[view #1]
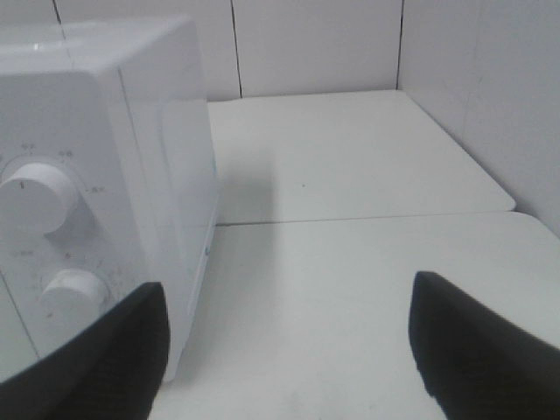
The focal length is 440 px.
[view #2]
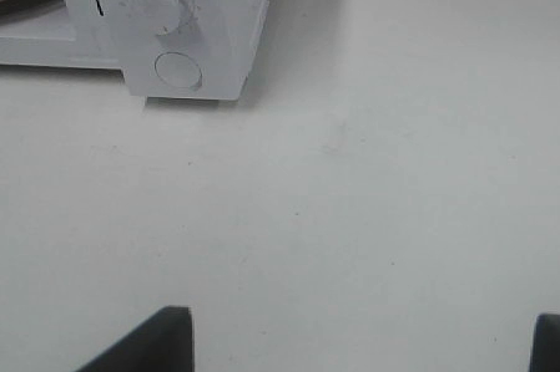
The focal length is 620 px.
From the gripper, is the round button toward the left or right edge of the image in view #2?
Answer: left
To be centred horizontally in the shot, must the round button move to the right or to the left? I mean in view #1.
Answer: right
